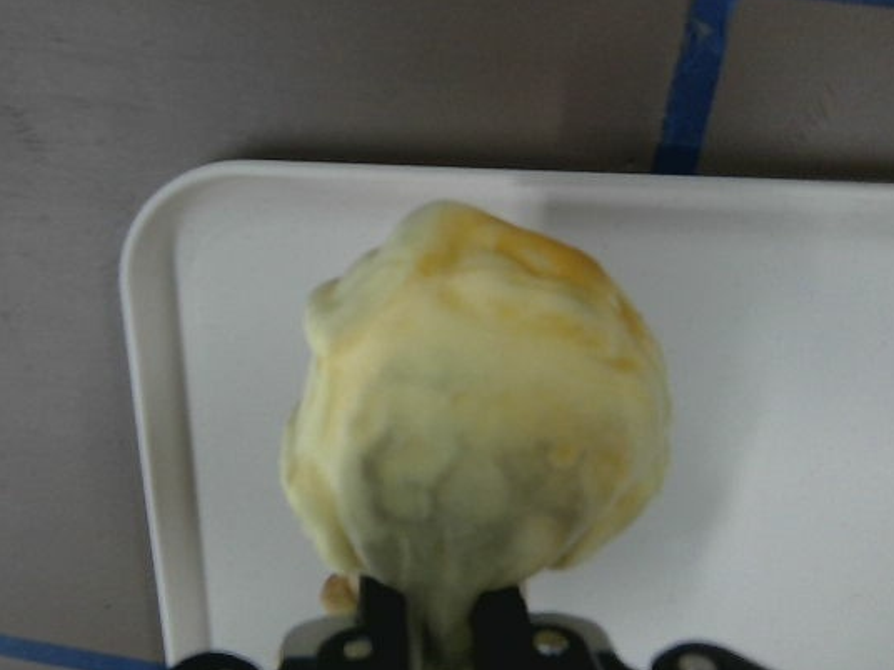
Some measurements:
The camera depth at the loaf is 13.3 cm.
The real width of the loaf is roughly 7.6 cm.
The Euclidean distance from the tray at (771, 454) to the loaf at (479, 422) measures 11.7 cm.
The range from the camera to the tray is 20.7 cm.
